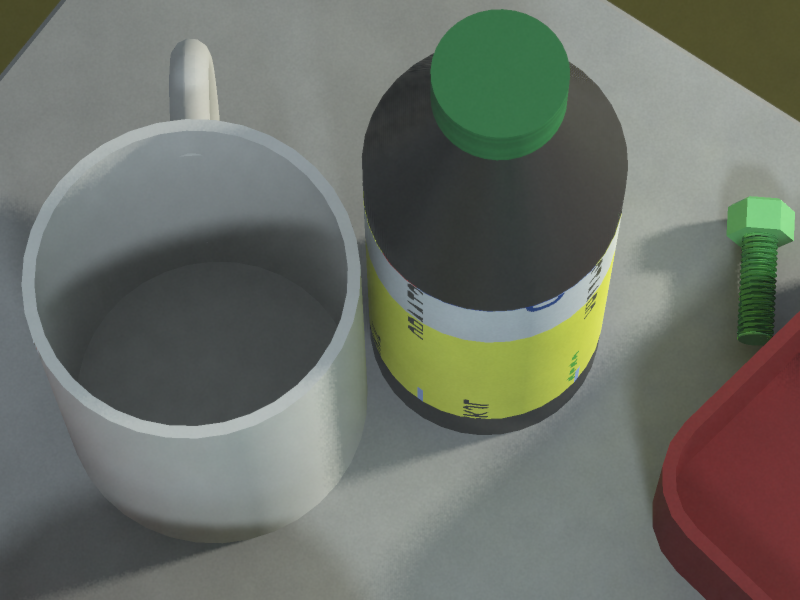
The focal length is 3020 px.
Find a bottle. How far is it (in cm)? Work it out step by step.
Position in the image: (491, 225)
Edge pixels: (364, 222), (619, 222)
Span in the image = 619 - 364 = 255 px
Actual span ~ 6.0 cm
Distance from the camera = focal length * actual span / span in the image = 3020 * 6.0 / 255 = 71.1 cm
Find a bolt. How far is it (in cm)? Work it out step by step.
Position in the image: (758, 261)
Edge pixels: (754, 345), (762, 197)
Span in the image = sqrt((762 - 754)**2 + (345 - 197)**2) = 148 px
Actual span ~ 4.0 cm
Distance from the camera = focal length * actual span / span in the image = 3020 * 4.0 / 148 = 81.6 cm
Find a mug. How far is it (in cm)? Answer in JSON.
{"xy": [201, 320], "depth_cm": 80.5}
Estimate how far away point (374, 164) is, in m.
0.691
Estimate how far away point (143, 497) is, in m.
0.759
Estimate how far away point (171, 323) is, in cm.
80.5
